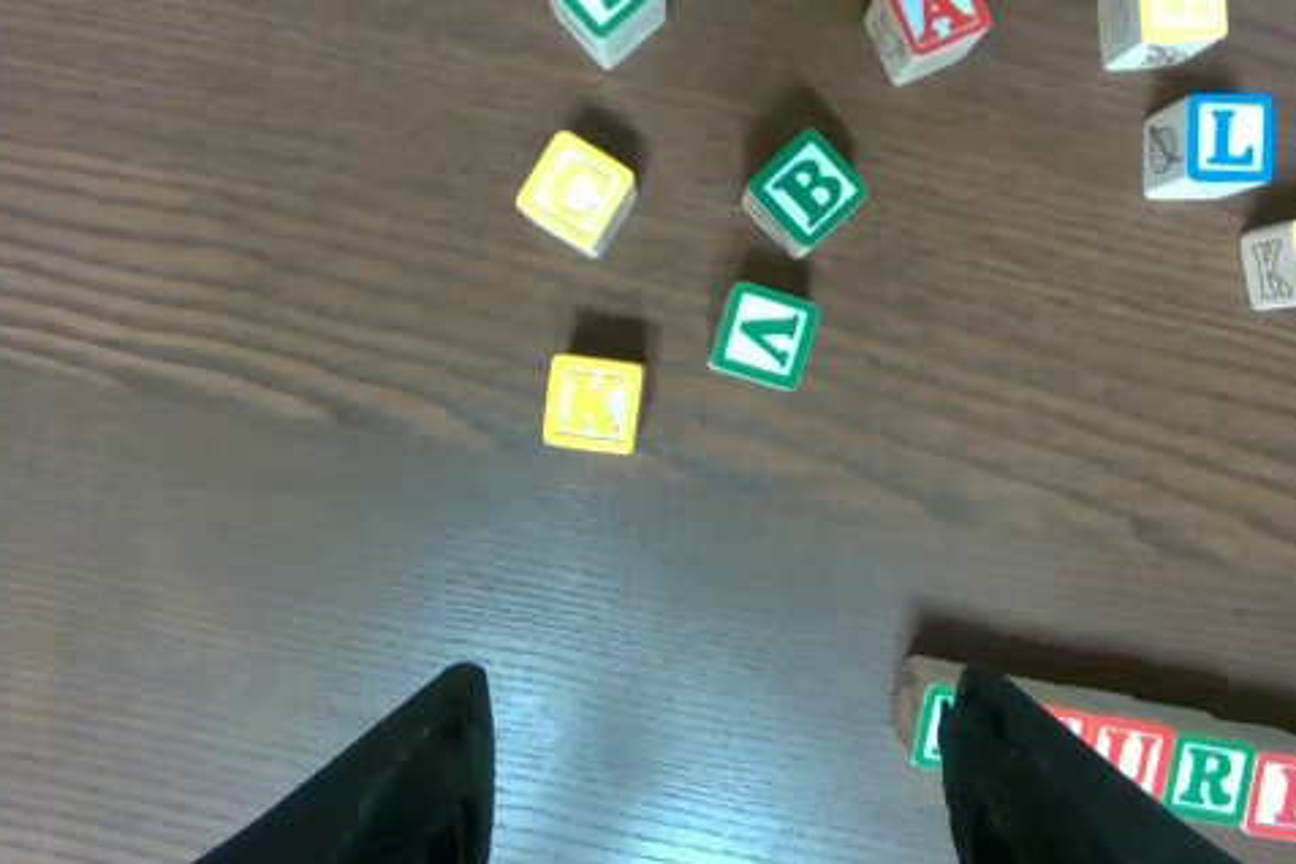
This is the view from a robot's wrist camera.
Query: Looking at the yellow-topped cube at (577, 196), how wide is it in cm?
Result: 3.3 centimetres
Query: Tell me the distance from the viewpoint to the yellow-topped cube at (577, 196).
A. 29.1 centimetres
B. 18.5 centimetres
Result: A
